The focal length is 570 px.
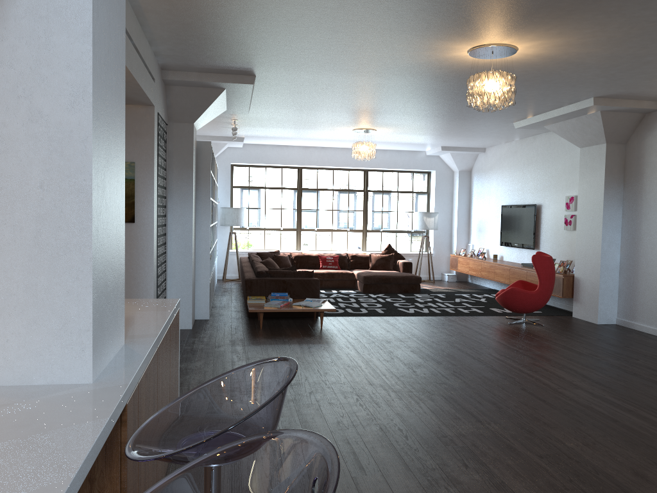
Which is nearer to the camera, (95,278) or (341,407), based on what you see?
(95,278)

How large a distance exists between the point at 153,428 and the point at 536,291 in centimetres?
691

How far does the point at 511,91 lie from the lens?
5.07 m

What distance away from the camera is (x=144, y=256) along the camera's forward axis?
573cm

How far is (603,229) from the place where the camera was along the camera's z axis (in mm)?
7988

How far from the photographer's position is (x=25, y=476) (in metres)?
1.26

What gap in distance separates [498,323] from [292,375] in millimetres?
6856

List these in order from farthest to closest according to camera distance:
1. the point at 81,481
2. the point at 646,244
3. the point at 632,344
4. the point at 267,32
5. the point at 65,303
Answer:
the point at 646,244 → the point at 632,344 → the point at 267,32 → the point at 65,303 → the point at 81,481

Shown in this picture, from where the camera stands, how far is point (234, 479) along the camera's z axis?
1.23m

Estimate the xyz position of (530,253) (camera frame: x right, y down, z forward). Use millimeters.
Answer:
(3713, 124, 10469)

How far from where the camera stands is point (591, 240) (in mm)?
8227

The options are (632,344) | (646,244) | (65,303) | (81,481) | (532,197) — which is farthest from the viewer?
(532,197)

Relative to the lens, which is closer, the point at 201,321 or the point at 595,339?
the point at 595,339

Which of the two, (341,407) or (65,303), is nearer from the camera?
(65,303)

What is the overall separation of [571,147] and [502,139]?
191 centimetres

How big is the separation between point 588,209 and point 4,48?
807 centimetres

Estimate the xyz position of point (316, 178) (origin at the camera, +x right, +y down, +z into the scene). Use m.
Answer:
(-0.27, -1.57, 13.18)

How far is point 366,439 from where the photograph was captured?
12.2 feet

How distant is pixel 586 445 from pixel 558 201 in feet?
21.7

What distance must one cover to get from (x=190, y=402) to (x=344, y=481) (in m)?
1.60

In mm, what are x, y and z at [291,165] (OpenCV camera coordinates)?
(-834, -1820, 12861)

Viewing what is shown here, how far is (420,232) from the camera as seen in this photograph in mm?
13631

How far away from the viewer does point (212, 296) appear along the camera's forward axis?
924 centimetres
